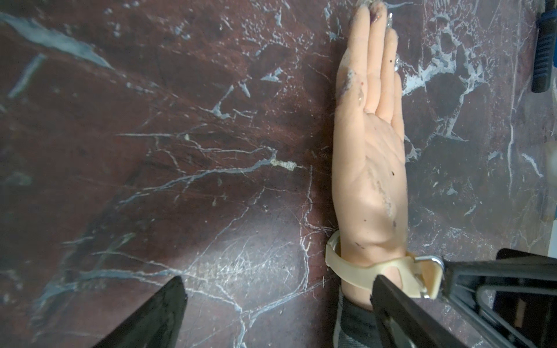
What is the remaining forward travel for the fingers to reach the strap at pixel x=420, y=270 (centimeters)? Digits only. Answer: 2.3
left/right distance from the fingertips to the strap at pixel x=420, y=270
[centimeters] Digits only. Positive means right. Answer: 9.3
